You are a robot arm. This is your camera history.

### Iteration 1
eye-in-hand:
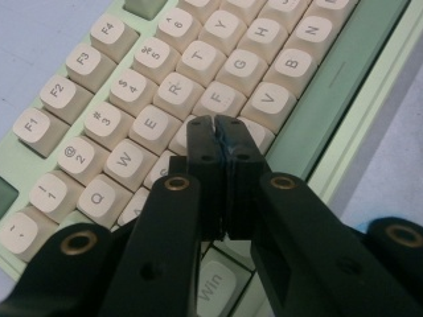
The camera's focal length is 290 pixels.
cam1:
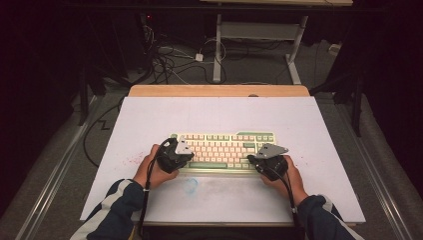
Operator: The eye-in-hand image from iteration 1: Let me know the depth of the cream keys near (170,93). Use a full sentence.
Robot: The cream keys near (170,93) sit 15.4 cm from the camera.

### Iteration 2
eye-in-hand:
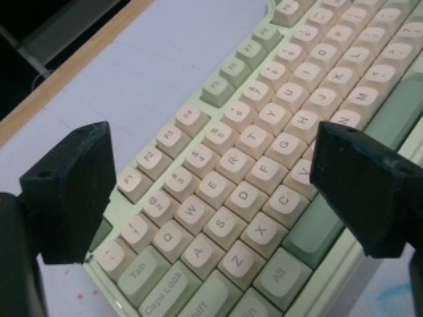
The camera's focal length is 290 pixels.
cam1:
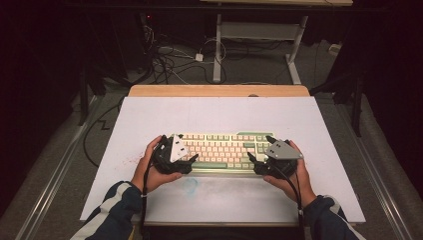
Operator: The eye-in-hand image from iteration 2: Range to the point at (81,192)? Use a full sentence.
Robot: From the lens, the point at (81,192) is about 8.1 cm away.
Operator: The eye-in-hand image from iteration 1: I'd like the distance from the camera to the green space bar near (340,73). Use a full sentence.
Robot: The distance between the camera and the green space bar near (340,73) comes out to 14.9 cm.
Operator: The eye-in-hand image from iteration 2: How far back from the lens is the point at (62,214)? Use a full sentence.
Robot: The range from the camera to the point at (62,214) is 7.3 cm.
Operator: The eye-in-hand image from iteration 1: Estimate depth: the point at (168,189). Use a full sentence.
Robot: The range from the camera to the point at (168,189) is 7.7 cm.
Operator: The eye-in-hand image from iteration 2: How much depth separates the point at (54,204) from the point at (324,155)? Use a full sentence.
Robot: The point at (324,155) is farther from the camera than the point at (54,204) by 3.6 cm.
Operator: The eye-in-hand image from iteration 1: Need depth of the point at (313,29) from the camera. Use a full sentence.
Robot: The camera is separated from the point at (313,29) by 15.5 cm.
